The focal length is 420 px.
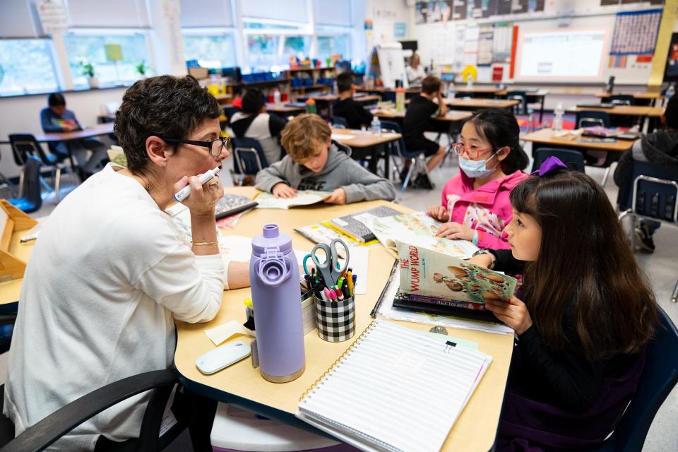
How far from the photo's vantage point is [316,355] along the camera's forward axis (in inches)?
38.9

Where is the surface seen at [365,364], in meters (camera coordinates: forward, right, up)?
(0.91, 0.06, -0.30)

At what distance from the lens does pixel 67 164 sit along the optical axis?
610 centimetres

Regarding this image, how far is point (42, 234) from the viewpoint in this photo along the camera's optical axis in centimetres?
102

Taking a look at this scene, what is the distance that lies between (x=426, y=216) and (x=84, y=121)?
6.21 metres

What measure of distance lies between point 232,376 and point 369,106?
19.6 feet

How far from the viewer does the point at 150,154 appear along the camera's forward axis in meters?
1.08

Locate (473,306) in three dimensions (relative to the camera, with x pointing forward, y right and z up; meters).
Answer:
(1.12, 0.36, -0.22)

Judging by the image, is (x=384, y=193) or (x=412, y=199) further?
(x=412, y=199)

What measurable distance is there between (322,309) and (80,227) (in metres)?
0.58

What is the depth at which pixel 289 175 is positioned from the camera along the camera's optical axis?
2375 mm

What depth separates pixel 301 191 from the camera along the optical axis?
227cm

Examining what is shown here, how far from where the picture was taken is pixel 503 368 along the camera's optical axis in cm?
94

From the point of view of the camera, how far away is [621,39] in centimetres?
772

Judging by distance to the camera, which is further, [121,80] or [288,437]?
[121,80]

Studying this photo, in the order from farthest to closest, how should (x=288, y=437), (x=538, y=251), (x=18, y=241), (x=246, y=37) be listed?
(x=246, y=37) > (x=18, y=241) > (x=538, y=251) > (x=288, y=437)

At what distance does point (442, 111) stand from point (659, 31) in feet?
16.4

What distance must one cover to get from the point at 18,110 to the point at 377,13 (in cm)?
759

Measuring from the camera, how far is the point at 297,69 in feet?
28.0

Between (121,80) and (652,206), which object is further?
(121,80)

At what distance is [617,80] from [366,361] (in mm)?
9263

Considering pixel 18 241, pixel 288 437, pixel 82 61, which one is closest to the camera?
pixel 288 437

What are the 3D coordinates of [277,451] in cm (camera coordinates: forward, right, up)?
(89, -13, -48)
